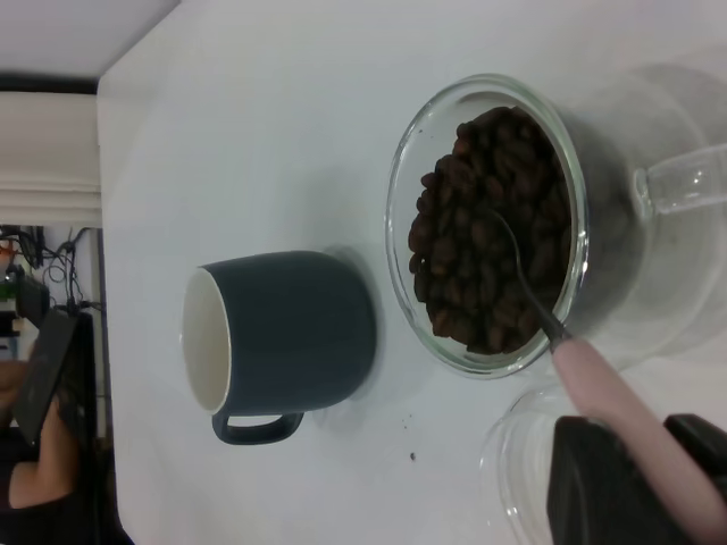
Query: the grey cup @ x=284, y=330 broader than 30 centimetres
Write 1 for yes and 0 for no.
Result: 0
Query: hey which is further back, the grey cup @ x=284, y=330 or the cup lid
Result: The grey cup
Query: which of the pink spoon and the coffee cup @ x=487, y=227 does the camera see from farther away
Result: The coffee cup
